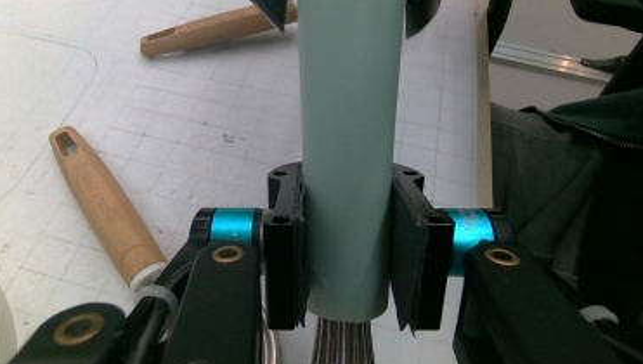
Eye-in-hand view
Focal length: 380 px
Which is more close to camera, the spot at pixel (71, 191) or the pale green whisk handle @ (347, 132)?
The pale green whisk handle @ (347, 132).
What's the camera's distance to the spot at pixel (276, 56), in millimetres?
287 mm.
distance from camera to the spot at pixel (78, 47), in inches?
10.9 in.
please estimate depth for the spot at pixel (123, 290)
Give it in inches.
7.6 in.
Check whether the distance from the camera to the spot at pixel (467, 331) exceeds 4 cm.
Yes.
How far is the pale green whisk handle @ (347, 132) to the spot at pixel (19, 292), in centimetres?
20.7 cm.
